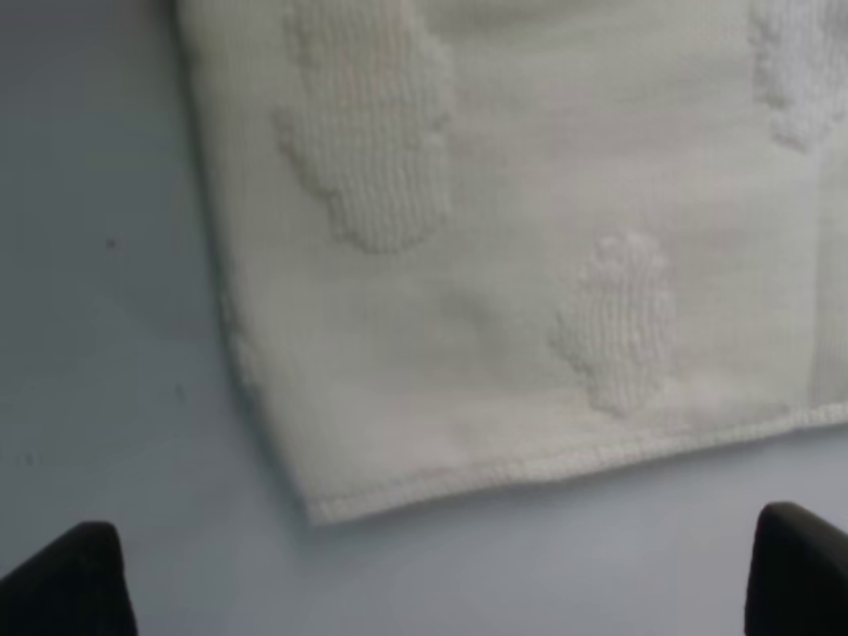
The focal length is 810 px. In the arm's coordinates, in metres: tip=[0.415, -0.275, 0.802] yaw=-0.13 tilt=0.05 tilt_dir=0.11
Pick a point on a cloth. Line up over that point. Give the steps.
Cloth: at (534, 235)
Where the gripper would land: (418, 367)
Gap right in the picture ≈ 0.025 m
Gap up in the picture ≈ 0.027 m
Picture right, in the arm's axes = (cos(yaw), sin(yaw)) = (cos(-0.13), sin(-0.13)) = (0.992, -0.130)
Picture up, in the arm's axes = (-sin(yaw), cos(yaw)) = (0.130, 0.992)
Move = gap right * picture right + gap up * picture up = 0.025 * (0.992, -0.130) + 0.027 * (0.130, 0.992) = (0.028, 0.024) m
Goal = tip + move = (0.415, -0.275) + (0.028, 0.024) = (0.443, -0.251) m
Length of the move = sqrt(0.028^2 + 0.024^2) = 0.037 m
Lined up to begin with (within 0.02 m)? 0.037 >= 0.02, so no
